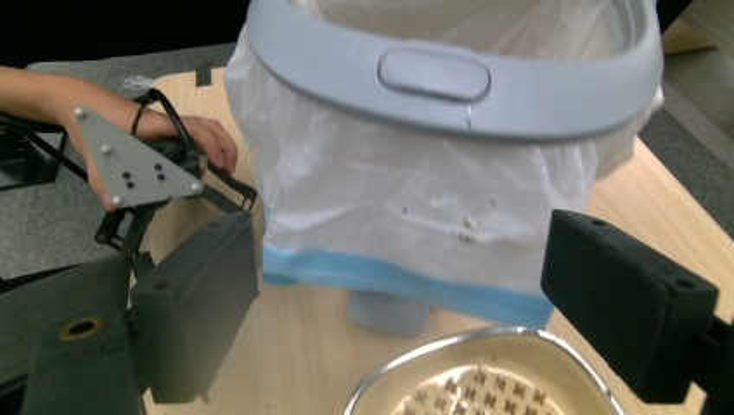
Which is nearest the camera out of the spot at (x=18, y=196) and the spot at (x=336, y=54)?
The spot at (x=336, y=54) is closer to the camera.
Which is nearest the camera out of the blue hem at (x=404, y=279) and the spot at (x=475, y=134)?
The spot at (x=475, y=134) is closer to the camera.
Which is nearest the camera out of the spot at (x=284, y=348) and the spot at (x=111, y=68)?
The spot at (x=284, y=348) is closer to the camera.
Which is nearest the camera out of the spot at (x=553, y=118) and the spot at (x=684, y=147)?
The spot at (x=553, y=118) is closer to the camera.
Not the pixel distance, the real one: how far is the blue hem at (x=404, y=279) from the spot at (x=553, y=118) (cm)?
The distance is about 9.5 cm.
